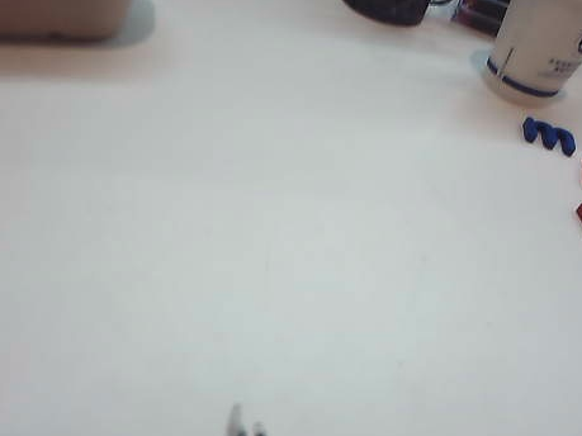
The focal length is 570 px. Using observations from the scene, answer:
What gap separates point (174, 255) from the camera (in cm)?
23.6

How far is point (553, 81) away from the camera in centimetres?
39.7

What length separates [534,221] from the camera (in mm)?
315

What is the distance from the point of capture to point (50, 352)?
19.3 cm

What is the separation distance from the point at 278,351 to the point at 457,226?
12.8 cm

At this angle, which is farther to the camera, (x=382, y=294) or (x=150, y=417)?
(x=382, y=294)

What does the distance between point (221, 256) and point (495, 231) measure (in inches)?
5.83

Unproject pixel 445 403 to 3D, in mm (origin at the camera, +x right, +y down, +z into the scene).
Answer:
(58, 70, 217)

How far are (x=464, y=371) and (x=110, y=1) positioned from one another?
0.26 metres

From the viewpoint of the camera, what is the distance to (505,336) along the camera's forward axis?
249 mm

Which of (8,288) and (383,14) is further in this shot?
(383,14)

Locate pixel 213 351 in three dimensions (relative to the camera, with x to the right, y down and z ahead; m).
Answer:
(-0.028, 0.048, 0.209)

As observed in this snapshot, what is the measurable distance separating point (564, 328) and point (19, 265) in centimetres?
23.1

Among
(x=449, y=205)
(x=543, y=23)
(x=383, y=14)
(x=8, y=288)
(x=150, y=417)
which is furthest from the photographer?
(x=383, y=14)

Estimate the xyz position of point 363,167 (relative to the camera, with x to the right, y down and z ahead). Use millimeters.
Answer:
(39, -27, 311)

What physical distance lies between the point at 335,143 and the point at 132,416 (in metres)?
0.19

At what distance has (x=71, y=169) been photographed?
256 millimetres

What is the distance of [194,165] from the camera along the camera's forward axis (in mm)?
279

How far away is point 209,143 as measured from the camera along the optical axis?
0.962 feet

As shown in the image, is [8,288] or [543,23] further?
[543,23]

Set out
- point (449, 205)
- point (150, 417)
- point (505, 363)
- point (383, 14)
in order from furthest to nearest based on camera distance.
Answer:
point (383, 14) > point (449, 205) > point (505, 363) > point (150, 417)

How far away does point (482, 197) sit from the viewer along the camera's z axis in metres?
0.32

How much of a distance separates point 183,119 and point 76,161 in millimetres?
63
